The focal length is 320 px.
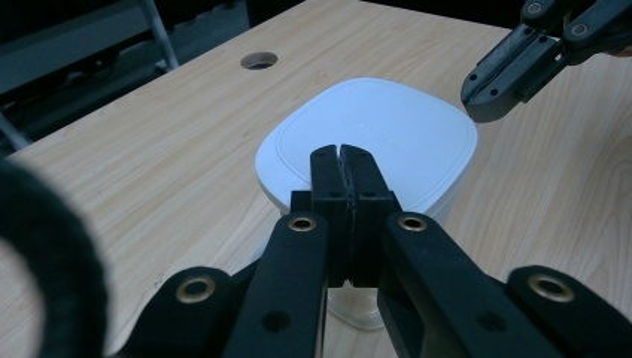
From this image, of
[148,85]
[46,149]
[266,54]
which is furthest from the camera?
[266,54]

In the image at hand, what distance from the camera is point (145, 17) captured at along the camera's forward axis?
1512 millimetres

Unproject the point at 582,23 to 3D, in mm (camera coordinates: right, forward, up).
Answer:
(110, 133, 65)

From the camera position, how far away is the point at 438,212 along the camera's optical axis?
0.370 ft

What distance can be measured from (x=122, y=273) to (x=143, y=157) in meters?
0.127

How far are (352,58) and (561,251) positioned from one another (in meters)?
0.314

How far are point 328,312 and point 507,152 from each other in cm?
21.3

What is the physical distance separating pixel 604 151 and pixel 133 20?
5.898 ft

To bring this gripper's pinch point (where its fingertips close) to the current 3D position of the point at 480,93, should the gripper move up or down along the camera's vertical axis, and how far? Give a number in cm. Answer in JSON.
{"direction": "up", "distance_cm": 4.1}

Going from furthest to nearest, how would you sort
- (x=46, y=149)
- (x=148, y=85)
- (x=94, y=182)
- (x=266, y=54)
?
(x=266, y=54), (x=148, y=85), (x=46, y=149), (x=94, y=182)

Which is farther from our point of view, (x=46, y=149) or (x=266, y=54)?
(x=266, y=54)

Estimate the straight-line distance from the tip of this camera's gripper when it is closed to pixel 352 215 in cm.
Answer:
2.7

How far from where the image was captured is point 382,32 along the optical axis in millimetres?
475

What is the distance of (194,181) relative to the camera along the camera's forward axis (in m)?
0.287

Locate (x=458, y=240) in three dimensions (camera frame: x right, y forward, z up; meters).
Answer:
(0.101, 0.230, -0.044)

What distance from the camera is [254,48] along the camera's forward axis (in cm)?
46.1

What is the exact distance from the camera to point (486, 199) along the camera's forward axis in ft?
0.832

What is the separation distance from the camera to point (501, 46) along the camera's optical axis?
0.146 meters

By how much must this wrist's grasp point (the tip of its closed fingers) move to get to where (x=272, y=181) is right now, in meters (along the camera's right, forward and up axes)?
(-0.025, 0.003, 0.001)

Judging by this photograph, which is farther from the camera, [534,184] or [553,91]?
[553,91]

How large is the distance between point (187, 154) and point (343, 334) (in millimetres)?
220

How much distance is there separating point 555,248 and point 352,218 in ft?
0.684

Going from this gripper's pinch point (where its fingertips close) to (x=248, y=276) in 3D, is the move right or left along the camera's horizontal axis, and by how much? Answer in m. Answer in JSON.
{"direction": "left", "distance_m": 0.025}

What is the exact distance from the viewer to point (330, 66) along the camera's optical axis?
0.412m

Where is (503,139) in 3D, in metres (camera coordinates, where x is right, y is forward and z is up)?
(0.174, 0.299, 0.037)

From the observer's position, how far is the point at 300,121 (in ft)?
0.464
